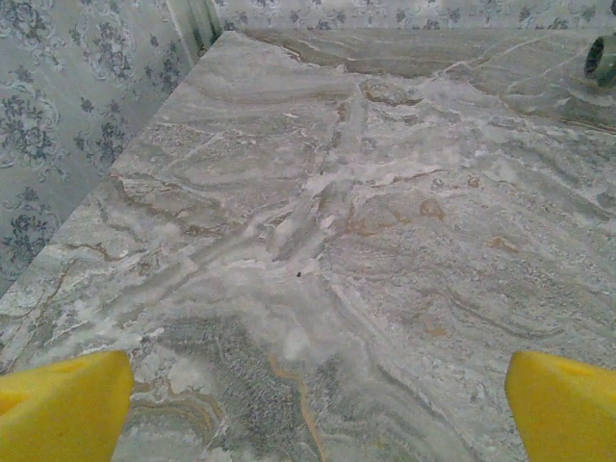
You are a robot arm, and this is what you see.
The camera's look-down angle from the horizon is 51 degrees.
